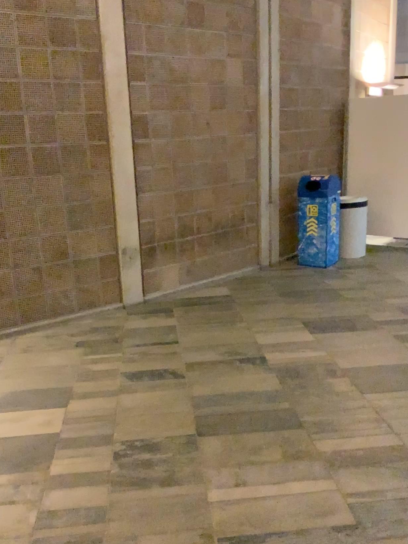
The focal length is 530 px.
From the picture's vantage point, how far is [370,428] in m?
2.90

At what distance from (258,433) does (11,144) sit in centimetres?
295

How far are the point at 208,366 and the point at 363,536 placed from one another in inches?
68.3

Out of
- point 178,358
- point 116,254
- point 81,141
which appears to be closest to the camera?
point 178,358

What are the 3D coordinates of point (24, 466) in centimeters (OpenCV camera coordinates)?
(-91, 98, 269)

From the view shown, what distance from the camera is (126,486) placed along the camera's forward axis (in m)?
2.52

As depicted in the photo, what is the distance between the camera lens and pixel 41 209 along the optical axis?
4.46 meters

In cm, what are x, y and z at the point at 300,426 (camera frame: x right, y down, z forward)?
(53, 85, 297)

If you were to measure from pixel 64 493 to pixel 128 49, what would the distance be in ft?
12.2

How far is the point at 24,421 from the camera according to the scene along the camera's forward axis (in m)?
3.11

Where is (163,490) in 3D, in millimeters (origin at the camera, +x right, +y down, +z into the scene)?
(-188, 1015, 2478)

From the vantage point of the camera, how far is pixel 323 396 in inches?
129

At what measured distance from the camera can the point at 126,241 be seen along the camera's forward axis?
4925 millimetres

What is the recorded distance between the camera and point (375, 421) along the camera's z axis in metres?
2.97

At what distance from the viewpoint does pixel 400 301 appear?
4.81 metres

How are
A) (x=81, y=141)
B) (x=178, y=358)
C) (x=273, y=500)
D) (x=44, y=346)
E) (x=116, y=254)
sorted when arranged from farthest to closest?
(x=116, y=254) > (x=81, y=141) > (x=44, y=346) > (x=178, y=358) > (x=273, y=500)

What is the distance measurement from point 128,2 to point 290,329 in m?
3.16

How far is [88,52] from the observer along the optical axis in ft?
14.5

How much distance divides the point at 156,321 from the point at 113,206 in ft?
3.65

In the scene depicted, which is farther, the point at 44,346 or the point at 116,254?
the point at 116,254

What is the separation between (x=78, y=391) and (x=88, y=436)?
0.56 metres

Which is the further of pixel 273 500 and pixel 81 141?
pixel 81 141
